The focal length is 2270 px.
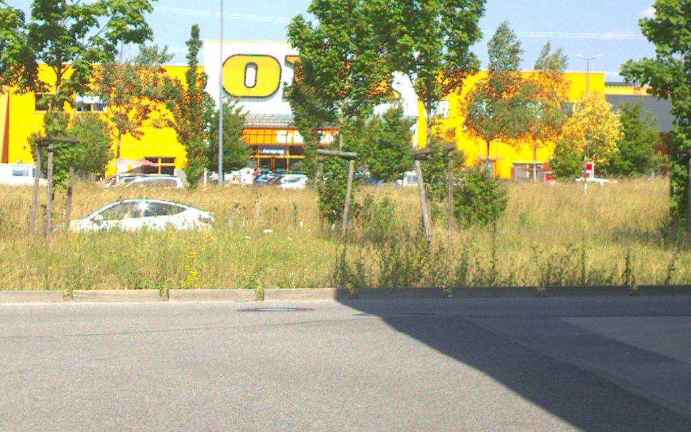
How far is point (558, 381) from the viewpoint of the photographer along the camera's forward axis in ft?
52.3

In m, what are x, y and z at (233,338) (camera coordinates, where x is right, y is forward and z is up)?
(-1.01, 20.51, -1.10)

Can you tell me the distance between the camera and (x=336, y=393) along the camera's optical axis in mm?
15423

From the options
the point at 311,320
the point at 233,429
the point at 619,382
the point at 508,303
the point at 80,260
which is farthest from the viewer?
the point at 80,260

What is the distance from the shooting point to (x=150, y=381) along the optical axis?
1587 cm

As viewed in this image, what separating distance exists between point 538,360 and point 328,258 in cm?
1369

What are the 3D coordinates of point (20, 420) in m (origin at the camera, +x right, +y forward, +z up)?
(-1.93, 13.47, -1.21)

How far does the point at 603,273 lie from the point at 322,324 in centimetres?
685

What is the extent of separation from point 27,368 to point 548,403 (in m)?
4.44

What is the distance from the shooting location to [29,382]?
15812 mm

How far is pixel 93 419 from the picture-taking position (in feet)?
44.9

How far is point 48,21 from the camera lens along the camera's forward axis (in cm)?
3438

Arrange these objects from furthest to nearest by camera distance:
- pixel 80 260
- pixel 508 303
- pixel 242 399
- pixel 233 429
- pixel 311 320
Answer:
pixel 80 260
pixel 508 303
pixel 311 320
pixel 242 399
pixel 233 429

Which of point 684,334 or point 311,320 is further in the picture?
point 311,320

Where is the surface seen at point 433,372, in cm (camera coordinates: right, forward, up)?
(65, 1667, -114)

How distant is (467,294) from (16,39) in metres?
12.5

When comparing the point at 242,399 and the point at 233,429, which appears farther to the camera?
the point at 242,399

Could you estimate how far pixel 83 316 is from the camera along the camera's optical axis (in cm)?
2344

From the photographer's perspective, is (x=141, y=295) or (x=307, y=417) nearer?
(x=307, y=417)

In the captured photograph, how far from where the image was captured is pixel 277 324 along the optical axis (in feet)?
72.3

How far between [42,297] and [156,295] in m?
1.31

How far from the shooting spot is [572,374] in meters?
16.4

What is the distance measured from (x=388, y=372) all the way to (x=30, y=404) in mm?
3258
